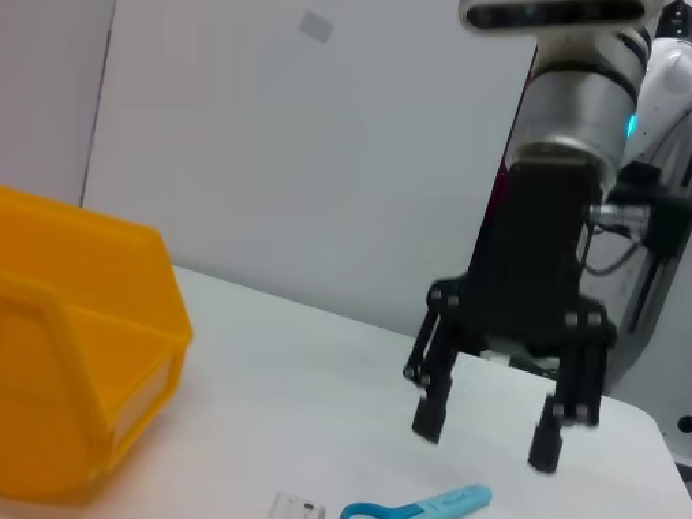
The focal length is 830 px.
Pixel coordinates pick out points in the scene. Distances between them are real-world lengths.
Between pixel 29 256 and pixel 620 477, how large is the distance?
446mm

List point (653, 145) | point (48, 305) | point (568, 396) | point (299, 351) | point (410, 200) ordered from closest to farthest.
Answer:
1. point (48, 305)
2. point (568, 396)
3. point (299, 351)
4. point (410, 200)
5. point (653, 145)

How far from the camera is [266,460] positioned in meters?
0.52

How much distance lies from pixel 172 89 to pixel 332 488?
1.553ft

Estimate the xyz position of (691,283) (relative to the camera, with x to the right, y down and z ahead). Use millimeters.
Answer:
(795, 55, 1950)

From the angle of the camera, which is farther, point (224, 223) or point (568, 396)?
point (224, 223)

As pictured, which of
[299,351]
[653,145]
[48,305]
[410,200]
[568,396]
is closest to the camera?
[48,305]

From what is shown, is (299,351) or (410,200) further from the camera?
(410,200)

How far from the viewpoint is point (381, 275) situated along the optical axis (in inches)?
33.12

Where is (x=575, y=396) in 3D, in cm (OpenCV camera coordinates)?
(12.1, 7.3, 44.3)

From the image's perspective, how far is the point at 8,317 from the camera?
37.7 centimetres

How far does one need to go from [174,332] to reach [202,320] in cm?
20.6

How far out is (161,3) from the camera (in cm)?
80.7

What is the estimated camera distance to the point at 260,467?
1.652ft

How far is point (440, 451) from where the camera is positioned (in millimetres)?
589

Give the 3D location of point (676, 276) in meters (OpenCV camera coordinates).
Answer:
(0.763, 0.040, 1.955)

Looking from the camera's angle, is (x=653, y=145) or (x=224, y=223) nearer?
(x=224, y=223)

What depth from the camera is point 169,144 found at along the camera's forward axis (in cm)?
83.7

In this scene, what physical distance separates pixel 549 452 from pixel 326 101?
449 mm

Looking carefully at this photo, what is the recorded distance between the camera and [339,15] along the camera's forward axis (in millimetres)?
791

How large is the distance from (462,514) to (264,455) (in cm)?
12.6

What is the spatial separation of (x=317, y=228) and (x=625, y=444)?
13.73 inches

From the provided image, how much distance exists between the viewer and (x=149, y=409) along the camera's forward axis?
472 mm
